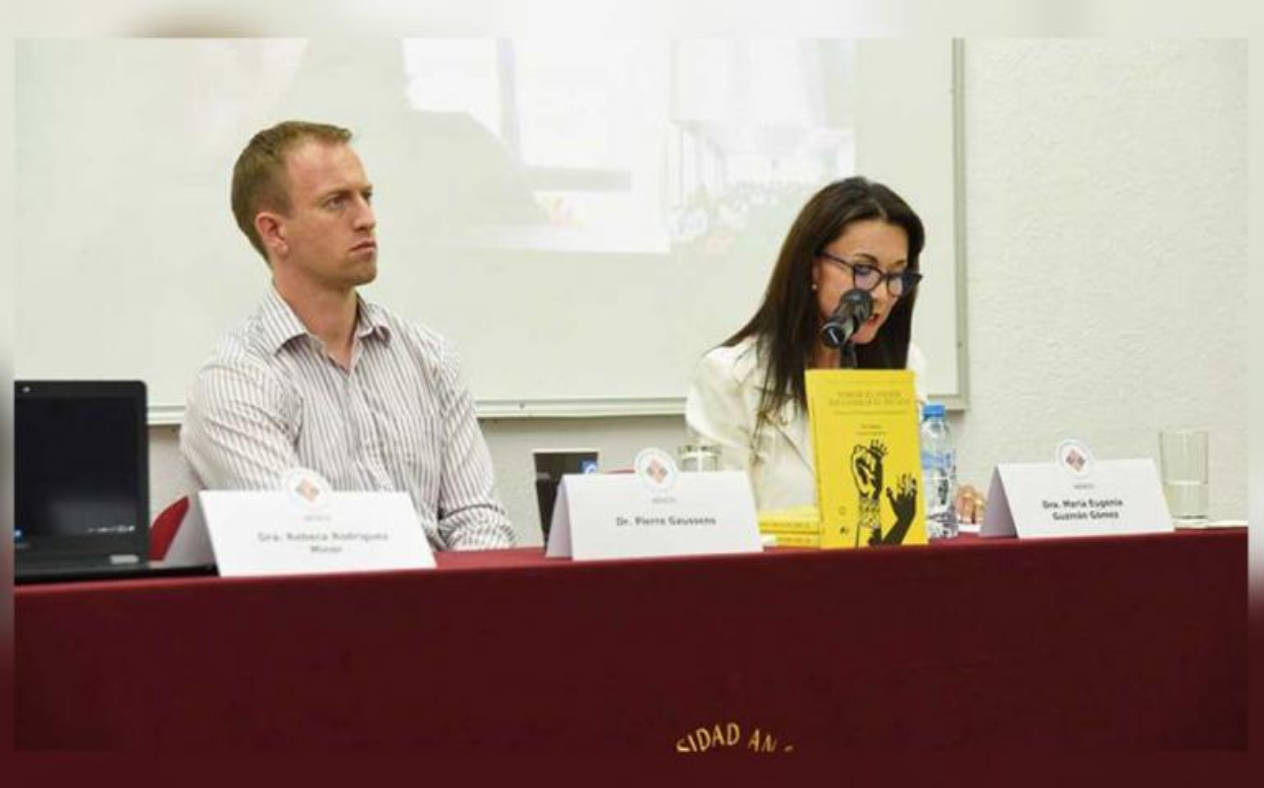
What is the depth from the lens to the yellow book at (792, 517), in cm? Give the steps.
Edge pixels: (758, 520), (818, 518)
Physical size across the view: about 7.0 cm
Apparent size = sqrt((818 - 758)^2 + (520 - 518)^2) = 60 px
Focal length: about 3270 px
Distance = focal length * physical size / apparent size = 3270 * 7.0 / 60 = 381.5 cm
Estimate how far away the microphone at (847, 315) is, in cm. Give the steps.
Edge pixels: (866, 289), (831, 347)
Physical size across the view: about 8.3 cm
Apparent size = sqrt((866 - 831)^2 + (347 - 289)^2) = 68 px
Distance = focal length * physical size / apparent size = 3270 * 8.3 / 68 = 399.1 cm
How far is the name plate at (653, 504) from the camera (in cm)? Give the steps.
Edge pixels: (553, 511), (754, 501)
Physical size across the view: about 22.5 cm
Apparent size = sqrt((754 - 553)^2 + (511 - 501)^2) = 201 px
Distance = focal length * physical size / apparent size = 3270 * 22.5 / 201 = 366.0 cm
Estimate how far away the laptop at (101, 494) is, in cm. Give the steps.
Edge pixels: (107, 380), (107, 580)
Physical size across the view: about 21.3 cm
Apparent size = 580 - 380 = 200 px
Distance = focal length * physical size / apparent size = 3270 * 21.3 / 200 = 348.3 cm
